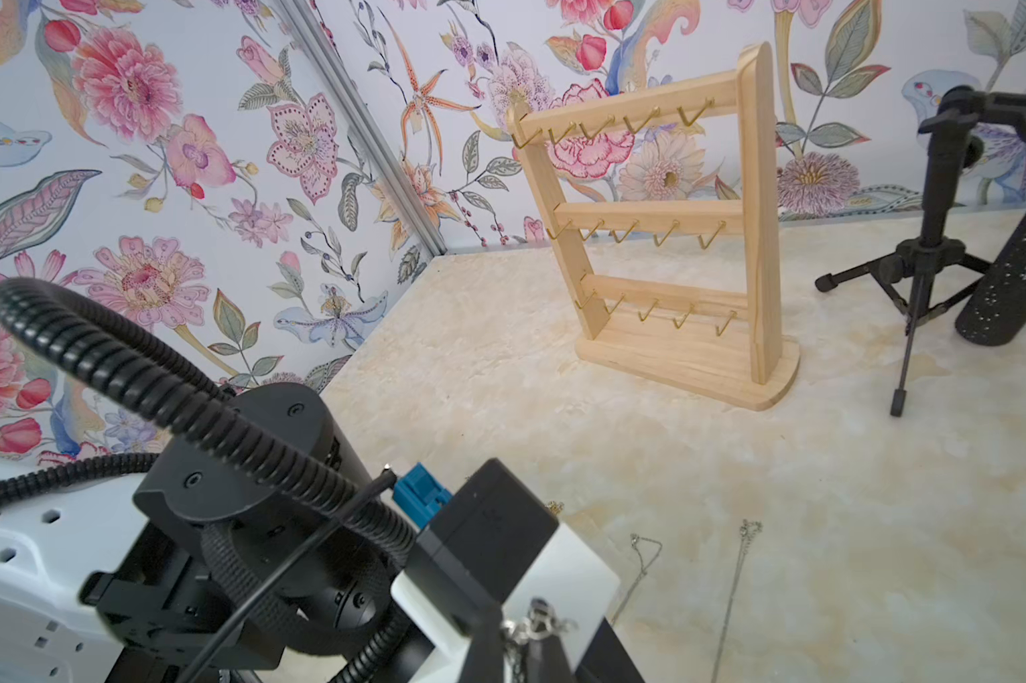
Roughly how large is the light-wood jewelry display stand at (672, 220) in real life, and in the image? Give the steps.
True size ≈ 27.5 cm
Edges: (640, 90), (717, 398)
Apparent size = √((717 − 640)² + (398 − 90)²) = 317 px
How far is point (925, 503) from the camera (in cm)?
33.1
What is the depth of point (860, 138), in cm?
51.1
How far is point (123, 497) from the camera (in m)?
0.209
